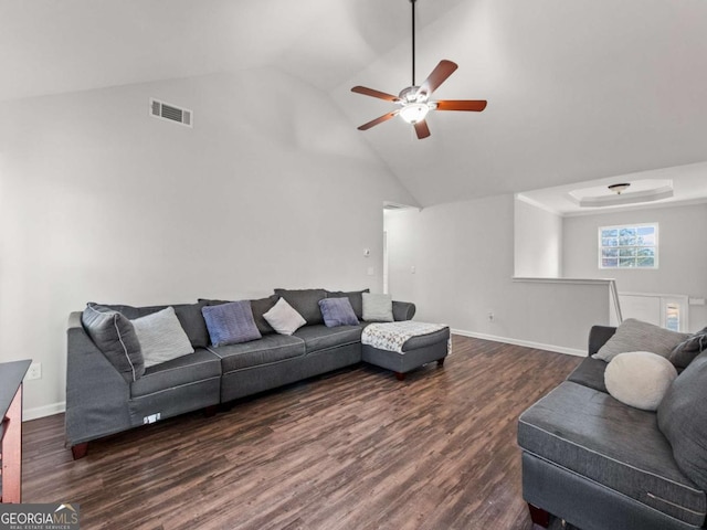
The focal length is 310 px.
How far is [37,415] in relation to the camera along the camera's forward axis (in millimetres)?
2500

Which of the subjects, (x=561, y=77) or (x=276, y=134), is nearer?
(x=561, y=77)

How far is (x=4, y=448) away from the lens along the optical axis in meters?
1.22

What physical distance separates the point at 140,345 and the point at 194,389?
531 millimetres

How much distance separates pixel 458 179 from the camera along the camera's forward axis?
514 centimetres

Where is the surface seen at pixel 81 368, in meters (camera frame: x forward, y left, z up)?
(2.04, 1.79, -0.68)

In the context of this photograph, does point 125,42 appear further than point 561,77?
No

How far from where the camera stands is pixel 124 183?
2.94m

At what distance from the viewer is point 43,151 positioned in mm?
2574

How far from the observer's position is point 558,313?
4.51 m

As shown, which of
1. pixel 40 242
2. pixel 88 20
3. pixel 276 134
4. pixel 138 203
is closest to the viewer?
pixel 88 20

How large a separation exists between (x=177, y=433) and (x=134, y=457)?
0.32 metres

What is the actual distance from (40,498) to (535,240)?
22.3 ft

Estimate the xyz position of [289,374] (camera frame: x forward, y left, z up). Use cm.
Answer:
(298, 61, -106)

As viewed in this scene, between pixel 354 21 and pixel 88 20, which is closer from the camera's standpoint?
pixel 88 20

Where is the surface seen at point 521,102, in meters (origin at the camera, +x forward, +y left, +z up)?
(3.56, -1.93, 1.87)

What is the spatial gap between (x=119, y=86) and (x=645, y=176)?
6.06 m

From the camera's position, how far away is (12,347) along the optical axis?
2.45m

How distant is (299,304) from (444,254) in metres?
3.17

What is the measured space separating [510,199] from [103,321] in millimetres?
5320

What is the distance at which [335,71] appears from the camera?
4062 millimetres

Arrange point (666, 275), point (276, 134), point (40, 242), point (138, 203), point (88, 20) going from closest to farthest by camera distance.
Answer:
point (88, 20)
point (40, 242)
point (138, 203)
point (276, 134)
point (666, 275)

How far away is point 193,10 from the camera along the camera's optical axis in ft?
7.85
